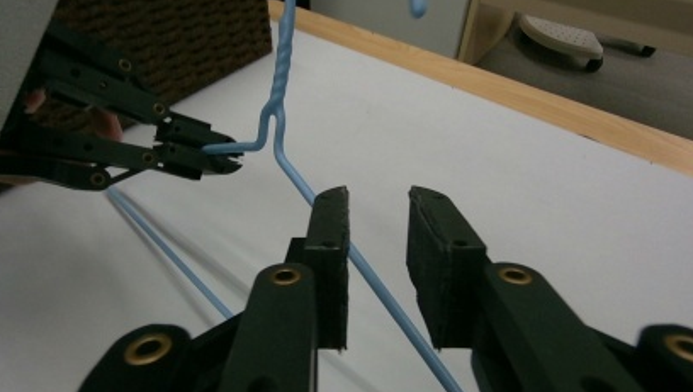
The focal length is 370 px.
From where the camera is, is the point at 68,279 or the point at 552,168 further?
the point at 552,168

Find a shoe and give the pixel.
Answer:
(559, 33)

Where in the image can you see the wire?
[281, 68]

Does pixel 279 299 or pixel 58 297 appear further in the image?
pixel 58 297

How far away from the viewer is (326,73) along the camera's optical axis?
42.8cm

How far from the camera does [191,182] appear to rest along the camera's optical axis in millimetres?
311

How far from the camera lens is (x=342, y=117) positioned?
37.2 cm

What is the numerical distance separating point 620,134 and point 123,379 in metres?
0.472

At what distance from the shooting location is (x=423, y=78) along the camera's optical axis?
42.0 centimetres

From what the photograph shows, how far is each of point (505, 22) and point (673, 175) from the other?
162.7cm

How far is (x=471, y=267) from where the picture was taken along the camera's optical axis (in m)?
0.069

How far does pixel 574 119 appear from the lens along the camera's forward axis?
40.4 cm

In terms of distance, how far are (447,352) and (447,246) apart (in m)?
0.176

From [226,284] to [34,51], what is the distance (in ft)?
0.537

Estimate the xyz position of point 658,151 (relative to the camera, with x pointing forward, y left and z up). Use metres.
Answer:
(0.366, -0.313, 0.044)

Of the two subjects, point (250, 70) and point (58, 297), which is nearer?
point (58, 297)

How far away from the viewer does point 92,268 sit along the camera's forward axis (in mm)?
255

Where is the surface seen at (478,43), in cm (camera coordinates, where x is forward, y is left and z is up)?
(149.5, -53.7, 62.4)

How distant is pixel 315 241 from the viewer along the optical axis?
0.075m
